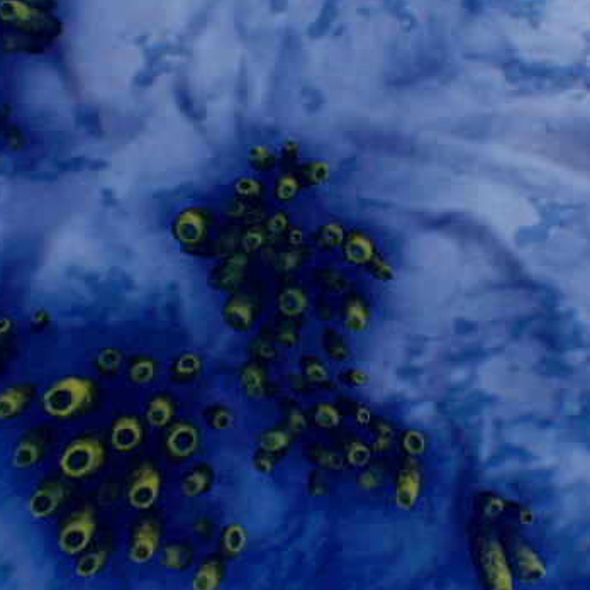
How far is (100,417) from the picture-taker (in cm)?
383

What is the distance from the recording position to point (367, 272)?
12.3 ft

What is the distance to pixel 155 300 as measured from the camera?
385cm

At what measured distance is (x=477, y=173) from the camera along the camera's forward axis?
349 cm

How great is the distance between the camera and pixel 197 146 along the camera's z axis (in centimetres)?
360

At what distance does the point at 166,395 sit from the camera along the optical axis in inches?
142

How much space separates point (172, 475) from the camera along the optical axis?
12.5 ft

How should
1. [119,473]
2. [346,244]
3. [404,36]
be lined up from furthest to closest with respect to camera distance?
[119,473] > [404,36] > [346,244]

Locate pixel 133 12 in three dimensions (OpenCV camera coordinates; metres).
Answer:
(-1.01, -1.79, 3.35)

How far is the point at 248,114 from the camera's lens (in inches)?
140

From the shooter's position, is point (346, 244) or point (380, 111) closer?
point (346, 244)

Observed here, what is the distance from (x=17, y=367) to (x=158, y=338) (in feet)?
2.90

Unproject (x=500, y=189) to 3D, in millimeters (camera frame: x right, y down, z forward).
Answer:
(1392, -719, 3456)

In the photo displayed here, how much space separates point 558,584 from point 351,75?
3749 mm

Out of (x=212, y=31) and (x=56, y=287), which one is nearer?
(x=212, y=31)

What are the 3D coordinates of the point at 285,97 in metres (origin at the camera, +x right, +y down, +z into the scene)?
(-0.05, -1.34, 3.52)

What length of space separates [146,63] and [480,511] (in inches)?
139

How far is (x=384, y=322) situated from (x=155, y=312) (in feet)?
5.12

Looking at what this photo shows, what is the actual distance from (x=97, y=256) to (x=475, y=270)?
2.52 meters

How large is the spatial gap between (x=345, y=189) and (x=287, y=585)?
2.60 metres

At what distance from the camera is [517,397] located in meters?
3.54

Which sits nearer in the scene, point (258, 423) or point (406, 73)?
point (406, 73)

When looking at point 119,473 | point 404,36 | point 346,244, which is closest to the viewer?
point 346,244
